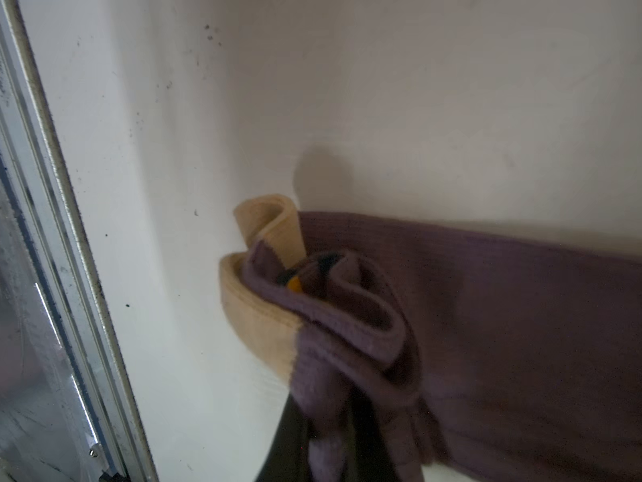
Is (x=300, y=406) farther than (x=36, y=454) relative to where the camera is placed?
No

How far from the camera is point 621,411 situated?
0.073 meters

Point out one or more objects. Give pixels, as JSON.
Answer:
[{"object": "purple sock", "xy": [515, 312]}]

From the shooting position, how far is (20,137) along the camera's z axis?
0.167 metres

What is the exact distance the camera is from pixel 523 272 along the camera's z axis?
0.074m

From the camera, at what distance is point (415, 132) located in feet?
0.261

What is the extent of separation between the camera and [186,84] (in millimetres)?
108

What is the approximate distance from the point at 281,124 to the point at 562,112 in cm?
8.1

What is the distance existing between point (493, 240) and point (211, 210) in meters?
0.111

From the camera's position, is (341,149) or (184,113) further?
(184,113)

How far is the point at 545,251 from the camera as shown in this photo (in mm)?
73

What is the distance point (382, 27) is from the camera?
7.5cm

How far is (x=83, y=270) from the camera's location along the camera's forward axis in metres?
0.187

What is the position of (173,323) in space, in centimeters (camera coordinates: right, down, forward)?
(-8.9, 4.7, 16.6)

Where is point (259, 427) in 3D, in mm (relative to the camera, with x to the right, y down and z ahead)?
(-36, 103, 163)

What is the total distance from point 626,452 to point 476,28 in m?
0.116

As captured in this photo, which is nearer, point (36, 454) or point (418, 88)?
point (418, 88)

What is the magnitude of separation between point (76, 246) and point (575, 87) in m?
0.255
